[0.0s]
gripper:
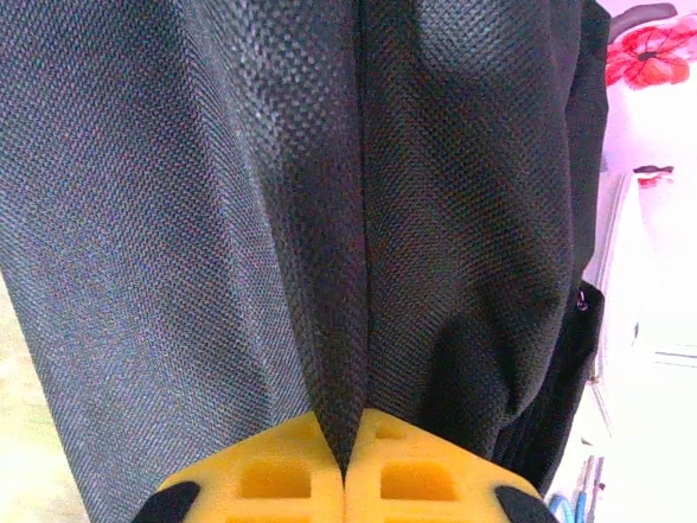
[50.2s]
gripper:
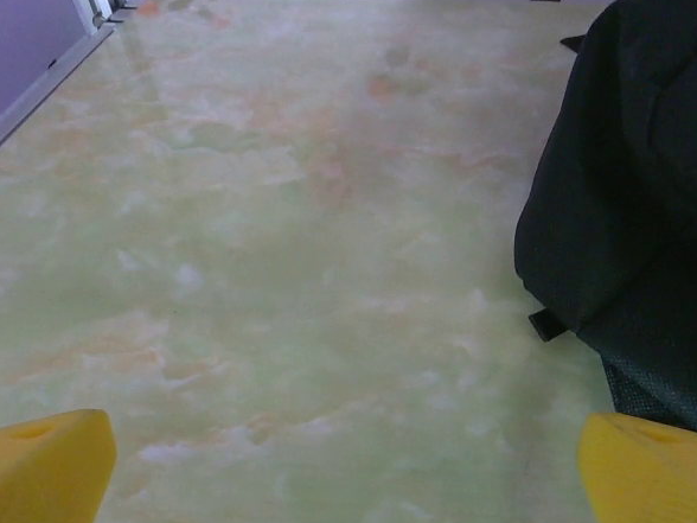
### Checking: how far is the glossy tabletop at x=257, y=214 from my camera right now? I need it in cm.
21.3

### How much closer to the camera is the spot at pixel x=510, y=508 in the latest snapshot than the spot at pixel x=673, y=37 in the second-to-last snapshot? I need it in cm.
25.0

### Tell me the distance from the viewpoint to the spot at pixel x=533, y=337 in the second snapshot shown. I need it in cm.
17.0

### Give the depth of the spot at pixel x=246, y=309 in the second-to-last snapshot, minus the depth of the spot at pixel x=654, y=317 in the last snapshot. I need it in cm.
-3.8

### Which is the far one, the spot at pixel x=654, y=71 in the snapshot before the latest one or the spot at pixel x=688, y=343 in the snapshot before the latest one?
spot at pixel x=688, y=343 in the snapshot before the latest one

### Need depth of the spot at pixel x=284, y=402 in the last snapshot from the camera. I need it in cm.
15.3

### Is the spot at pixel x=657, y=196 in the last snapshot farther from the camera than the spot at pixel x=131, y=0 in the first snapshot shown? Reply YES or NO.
YES

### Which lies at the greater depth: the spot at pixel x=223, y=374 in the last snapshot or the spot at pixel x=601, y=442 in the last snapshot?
spot at pixel x=223, y=374 in the last snapshot

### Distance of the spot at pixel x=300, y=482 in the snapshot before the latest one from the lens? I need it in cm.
7.0

